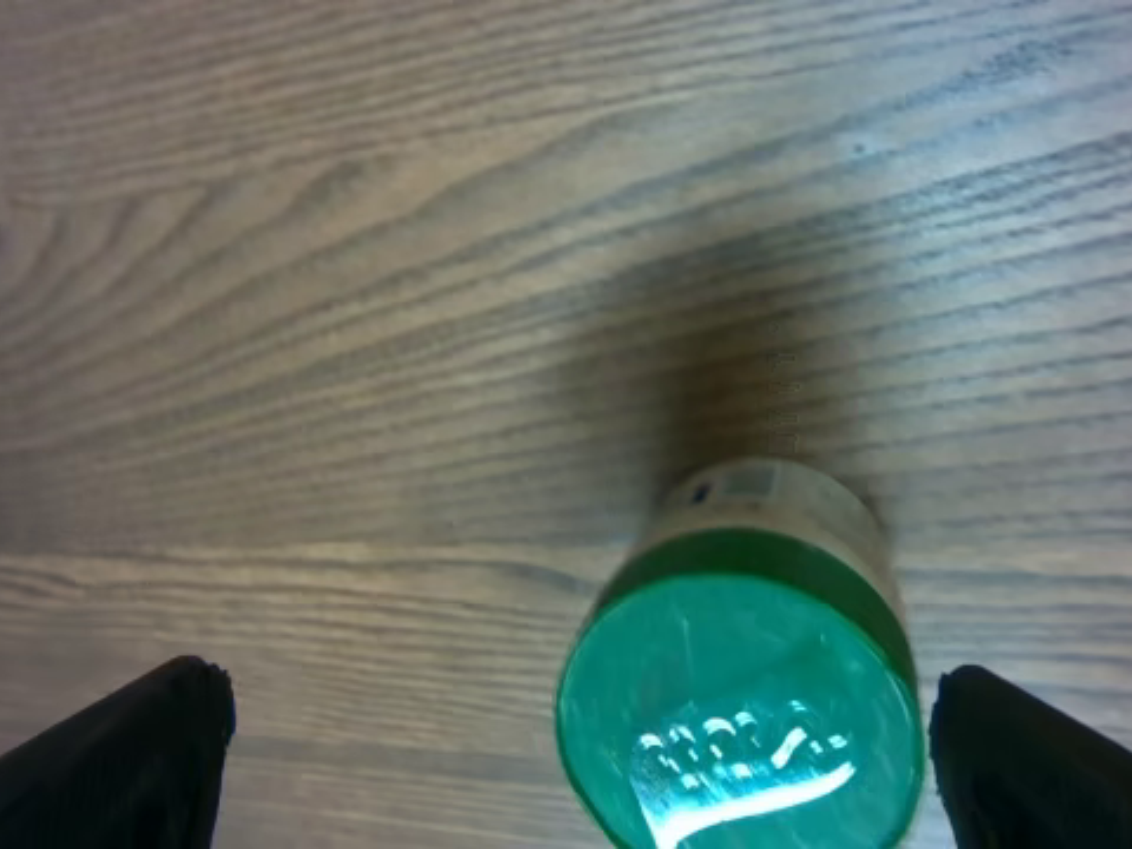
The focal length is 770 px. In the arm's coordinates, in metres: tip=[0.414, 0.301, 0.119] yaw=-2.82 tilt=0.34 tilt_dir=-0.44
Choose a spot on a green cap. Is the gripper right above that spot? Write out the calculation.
Green cap: pixel (741, 729)
Where the gripper would land: (655, 578)
Gap right in the picture ≈ 0.016 m
Gap up in the picture ≈ -0.023 m
Picture right, in the arm's axes = (cos(yaw), sin(yaw)) = (cos(-2.82), sin(-2.82)) = (-0.949, -0.316)
Picture up, in the arm's axes = (-sin(yaw), cos(yaw)) = (0.316, -0.949)
Move = gap right * picture right + gap up * picture up = 0.016 * (-0.949, -0.316) + (-0.023) * (0.316, -0.949) = (-0.022, 0.017) m
Target = tip + move = (0.414, 0.301) + (-0.022, 0.017) = (0.392, 0.318) m
Distance to move = sqrt((-0.022)^2 + 0.017^2) = 0.028 m
Lined up (within 0.02 m)? 0.028 >= 0.02, so no
